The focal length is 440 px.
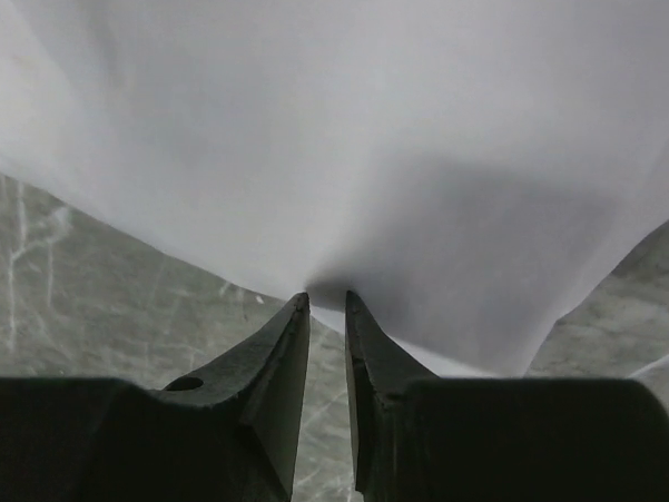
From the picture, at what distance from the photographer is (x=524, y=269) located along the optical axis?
158mm

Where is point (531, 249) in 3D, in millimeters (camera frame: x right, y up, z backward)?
(70, 0, -153)

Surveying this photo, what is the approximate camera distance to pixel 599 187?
0.449 ft

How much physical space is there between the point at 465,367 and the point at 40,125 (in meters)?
0.199

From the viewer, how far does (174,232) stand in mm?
194

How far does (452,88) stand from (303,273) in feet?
0.303

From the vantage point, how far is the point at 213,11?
135 millimetres

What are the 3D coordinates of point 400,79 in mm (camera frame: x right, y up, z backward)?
(21, 54, -136)

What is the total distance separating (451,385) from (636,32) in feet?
0.419

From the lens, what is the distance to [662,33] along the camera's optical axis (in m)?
0.112

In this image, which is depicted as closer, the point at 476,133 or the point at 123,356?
the point at 476,133

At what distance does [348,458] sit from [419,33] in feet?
0.755

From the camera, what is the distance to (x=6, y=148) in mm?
186

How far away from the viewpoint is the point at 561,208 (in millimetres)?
143

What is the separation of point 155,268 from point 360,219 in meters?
0.128

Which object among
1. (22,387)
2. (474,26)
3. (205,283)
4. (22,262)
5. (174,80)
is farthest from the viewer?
(22,262)

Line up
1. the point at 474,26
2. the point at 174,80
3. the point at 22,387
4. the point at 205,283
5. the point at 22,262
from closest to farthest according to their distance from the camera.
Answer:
the point at 22,387
the point at 474,26
the point at 174,80
the point at 205,283
the point at 22,262

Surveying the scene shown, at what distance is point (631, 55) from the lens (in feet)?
0.383

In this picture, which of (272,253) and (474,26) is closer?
(474,26)

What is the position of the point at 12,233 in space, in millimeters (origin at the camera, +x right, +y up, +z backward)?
(-192, 11, -262)

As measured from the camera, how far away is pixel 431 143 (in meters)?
0.143

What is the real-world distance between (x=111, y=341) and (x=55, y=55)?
0.615 feet

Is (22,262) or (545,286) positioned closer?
(545,286)
